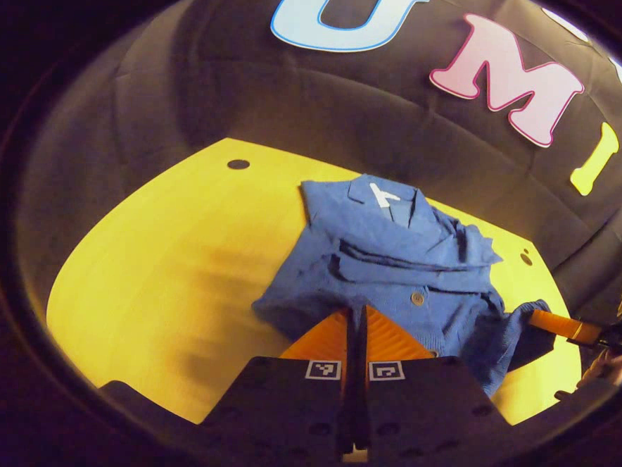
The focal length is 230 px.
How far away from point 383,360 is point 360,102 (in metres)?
0.44

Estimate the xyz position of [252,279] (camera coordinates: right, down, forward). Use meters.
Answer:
(-0.076, 0.065, 0.272)

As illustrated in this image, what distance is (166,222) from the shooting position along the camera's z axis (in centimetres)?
32.1

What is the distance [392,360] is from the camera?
0.08 m

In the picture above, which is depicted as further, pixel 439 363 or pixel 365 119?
pixel 365 119

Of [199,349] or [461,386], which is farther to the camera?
[199,349]

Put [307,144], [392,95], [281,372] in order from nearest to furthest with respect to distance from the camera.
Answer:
[281,372] < [392,95] < [307,144]

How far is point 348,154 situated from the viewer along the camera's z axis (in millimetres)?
454

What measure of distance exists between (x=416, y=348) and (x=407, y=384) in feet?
0.10

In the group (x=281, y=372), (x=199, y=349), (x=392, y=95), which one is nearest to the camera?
(x=281, y=372)

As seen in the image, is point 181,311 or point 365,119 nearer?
point 181,311

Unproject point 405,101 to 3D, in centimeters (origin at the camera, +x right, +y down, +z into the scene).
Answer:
(15.9, -27.7, 31.9)

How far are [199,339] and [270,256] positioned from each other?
0.517 ft

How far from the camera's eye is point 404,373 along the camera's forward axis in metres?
0.06

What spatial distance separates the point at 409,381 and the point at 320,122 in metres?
0.47

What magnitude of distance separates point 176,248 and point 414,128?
1.538 ft

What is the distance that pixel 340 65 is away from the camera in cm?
29.5

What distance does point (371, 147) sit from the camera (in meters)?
0.42

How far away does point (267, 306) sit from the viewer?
23.2 cm

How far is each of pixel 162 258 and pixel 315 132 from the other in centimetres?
39.0

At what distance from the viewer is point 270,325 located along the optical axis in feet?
0.75

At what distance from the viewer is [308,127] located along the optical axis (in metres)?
0.42

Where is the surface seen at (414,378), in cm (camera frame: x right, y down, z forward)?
(3.4, 6.0, 5.9)
